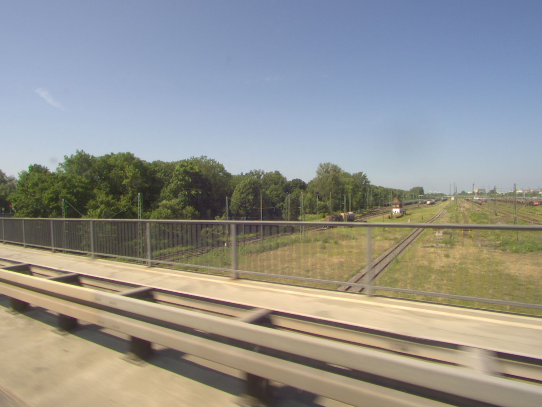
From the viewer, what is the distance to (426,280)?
39.9 metres

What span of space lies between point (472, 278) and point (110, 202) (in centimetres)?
6992

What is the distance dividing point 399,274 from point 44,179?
72.2m

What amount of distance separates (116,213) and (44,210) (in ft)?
44.5

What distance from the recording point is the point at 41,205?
64734 mm

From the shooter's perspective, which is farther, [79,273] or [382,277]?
[382,277]

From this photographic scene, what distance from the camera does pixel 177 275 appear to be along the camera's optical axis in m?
42.7

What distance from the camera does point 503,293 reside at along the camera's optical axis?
1361 inches

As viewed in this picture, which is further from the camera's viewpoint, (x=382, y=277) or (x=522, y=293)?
(x=382, y=277)

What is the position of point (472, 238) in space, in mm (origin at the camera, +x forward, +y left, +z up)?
(78706, -46602, -7777)

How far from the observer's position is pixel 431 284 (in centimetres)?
3771

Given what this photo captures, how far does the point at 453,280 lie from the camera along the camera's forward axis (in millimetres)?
40050

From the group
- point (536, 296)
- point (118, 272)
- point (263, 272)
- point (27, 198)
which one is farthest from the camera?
point (27, 198)

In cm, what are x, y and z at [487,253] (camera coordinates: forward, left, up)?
(5862, -3724, -837)

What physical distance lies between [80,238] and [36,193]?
73730 mm

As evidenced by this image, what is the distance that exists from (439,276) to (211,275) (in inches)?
1140

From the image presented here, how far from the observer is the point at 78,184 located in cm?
7341

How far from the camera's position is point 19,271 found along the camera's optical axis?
4387 mm

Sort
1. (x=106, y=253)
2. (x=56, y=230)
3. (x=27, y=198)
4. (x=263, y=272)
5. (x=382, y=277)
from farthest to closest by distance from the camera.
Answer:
(x=27, y=198) > (x=263, y=272) > (x=382, y=277) > (x=56, y=230) > (x=106, y=253)

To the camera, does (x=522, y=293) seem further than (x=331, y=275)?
No

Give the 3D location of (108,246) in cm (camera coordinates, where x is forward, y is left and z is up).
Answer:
(795, 396, -101)

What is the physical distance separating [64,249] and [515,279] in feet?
155

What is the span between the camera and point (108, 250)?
312 inches
